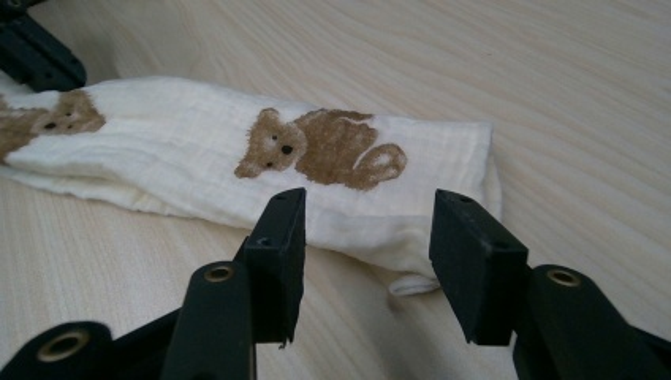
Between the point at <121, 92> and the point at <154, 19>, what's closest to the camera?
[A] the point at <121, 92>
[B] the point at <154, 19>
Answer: A
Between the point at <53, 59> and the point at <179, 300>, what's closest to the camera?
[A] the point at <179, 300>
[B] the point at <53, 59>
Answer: A
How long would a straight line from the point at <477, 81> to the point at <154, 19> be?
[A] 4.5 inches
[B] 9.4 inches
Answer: B
